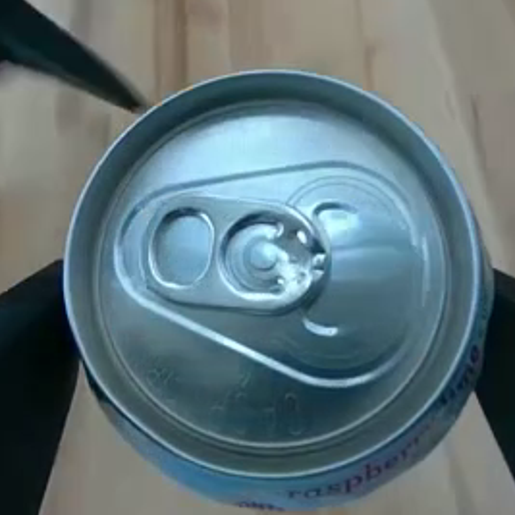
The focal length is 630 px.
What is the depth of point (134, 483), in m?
0.300
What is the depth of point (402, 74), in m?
0.382
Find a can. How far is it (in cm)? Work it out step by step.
Location: (278, 269)
Edge pixels: (84, 354), (477, 227)
Apparent size = sqrt((477 - 84)**2 + (354 - 227)**2) = 413 px
True size ~ 5.3 cm
Distance from the camera = focal length * true size / apparent size = 630 * 5.3 / 413 = 8.1 cm
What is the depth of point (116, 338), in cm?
8.2
